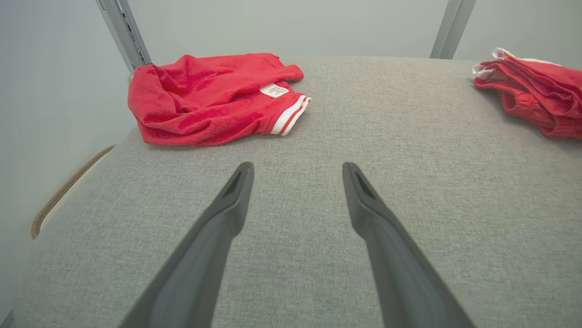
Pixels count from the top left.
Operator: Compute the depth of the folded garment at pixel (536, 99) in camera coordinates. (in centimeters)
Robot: 21.7
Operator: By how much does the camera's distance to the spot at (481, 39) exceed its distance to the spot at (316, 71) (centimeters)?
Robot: 27.8
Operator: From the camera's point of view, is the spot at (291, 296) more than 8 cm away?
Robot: Yes.
